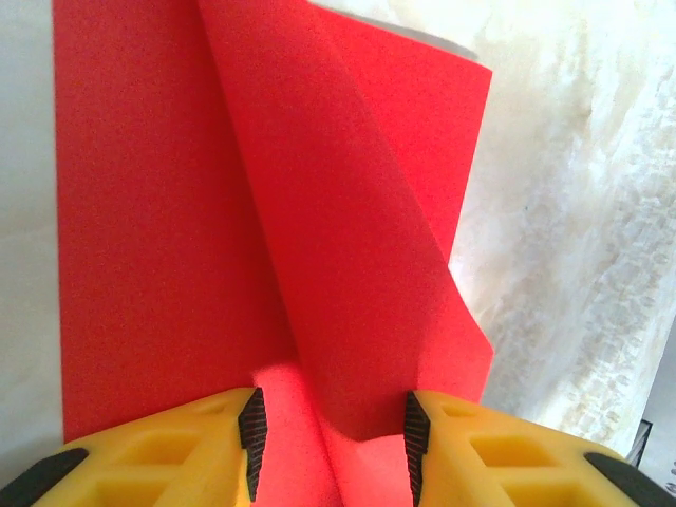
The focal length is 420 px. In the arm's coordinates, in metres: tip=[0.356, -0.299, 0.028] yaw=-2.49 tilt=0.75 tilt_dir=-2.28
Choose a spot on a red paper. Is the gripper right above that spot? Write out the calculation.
Red paper: at (259, 208)
Going straight down, the gripper lands at: (306, 388)
Offset right in the image ≈ -0.011 m
Offset up in the image ≈ 0.046 m
Image right, in the arm's axes = (cos(yaw), sin(yaw)) = (cos(-2.49), sin(-2.49)) = (-0.795, -0.606)
Image up, in the arm's axes = (-sin(yaw), cos(yaw)) = (0.606, -0.795)
Move = offset right · image right + offset up · image up = -0.011 · (-0.795, -0.606) + 0.046 · (0.606, -0.795) = (0.037, -0.030) m
Target = tip + move = (0.356, -0.299) + (0.037, -0.030) = (0.393, -0.329) m
Length of the move = √(0.037² + (-0.030)²) = 0.048 m
Lined up (within 0.02 m)? 0.048 ≥ 0.02, so no
